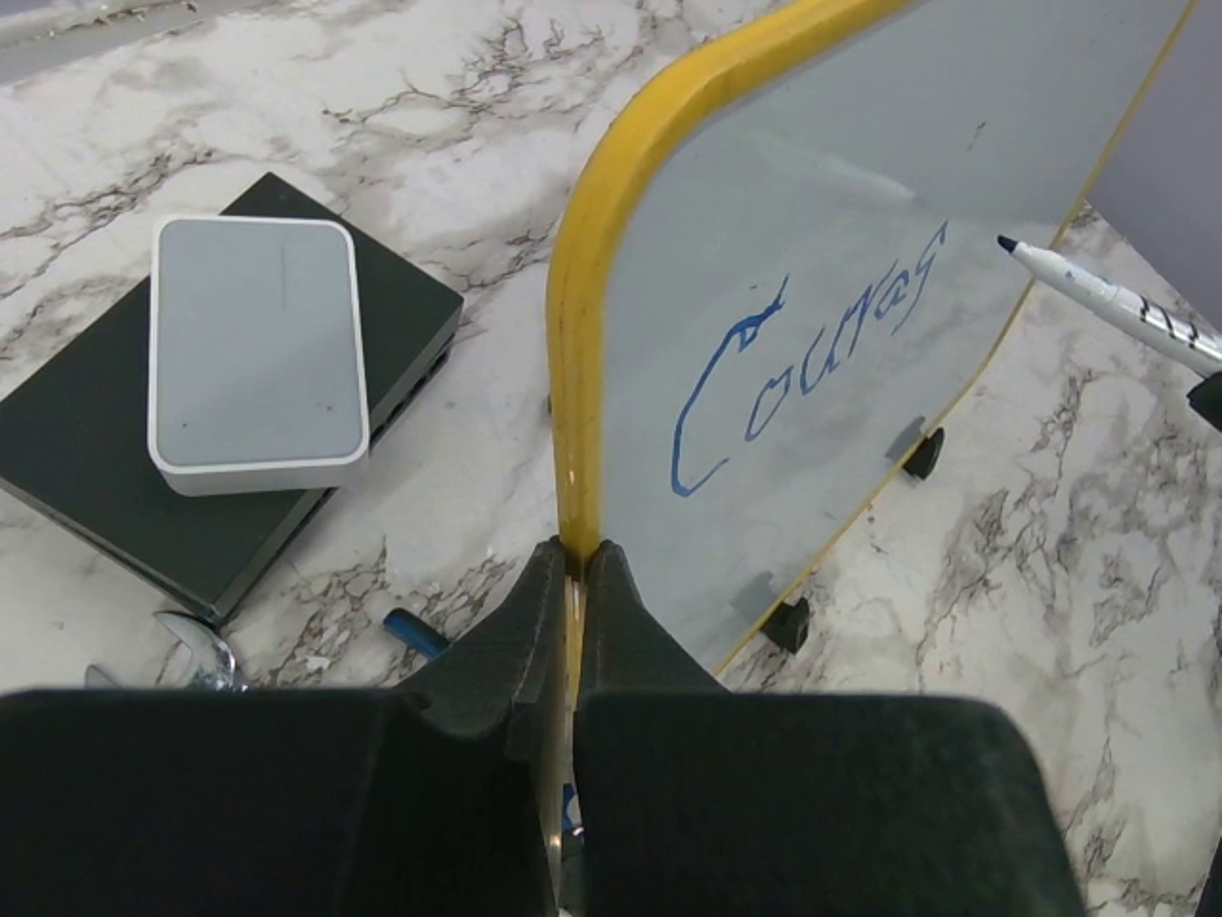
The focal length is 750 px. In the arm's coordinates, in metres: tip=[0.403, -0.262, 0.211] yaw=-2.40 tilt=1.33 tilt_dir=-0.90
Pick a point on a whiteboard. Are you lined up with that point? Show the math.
Whiteboard: at (812, 285)
Going straight down, the gripper lands at: (583, 562)
Error right in the image ≈ 0.032 m
Error up in the image ≈ 0.045 m
Image right, in the arm's axes = (cos(yaw), sin(yaw)) = (cos(-2.40), sin(-2.40)) = (-0.737, -0.675)
Image up, in the arm's axes = (-sin(yaw), cos(yaw)) = (0.675, -0.737)
Move = error right * image right + error up * image up = 0.032 * (-0.737, -0.675) + 0.045 * (0.675, -0.737) = (0.007, -0.055) m
New position = tip + move = (0.403, -0.262) + (0.007, -0.055) = (0.410, -0.317) m
Length of the move = sqrt(0.007^2 + (-0.055)^2) = 0.055 m
Lined up (within 0.02 m)? 0.055 >= 0.02, so no
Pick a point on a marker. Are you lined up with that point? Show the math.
Marker: at (1127, 310)
Going straight down, the gripper lands at: (583, 562)
Error right in the image ≈ 0.144 m
Error up in the image ≈ 0.077 m
Image right, in the arm's axes = (cos(yaw), sin(yaw)) = (cos(-2.40), sin(-2.40)) = (-0.737, -0.675)
Image up, in the arm's axes = (-sin(yaw), cos(yaw)) = (0.675, -0.737)
Move = error right * image right + error up * image up = 0.144 * (-0.737, -0.675) + 0.077 * (0.675, -0.737) = (-0.054, -0.154) m
New position = tip + move = (0.403, -0.262) + (-0.054, -0.154) = (0.349, -0.416) m
Length of the move = sqrt((-0.054)^2 + (-0.154)^2) = 0.163 m
Lined up (within 0.02 m)? 0.163 >= 0.02, so no
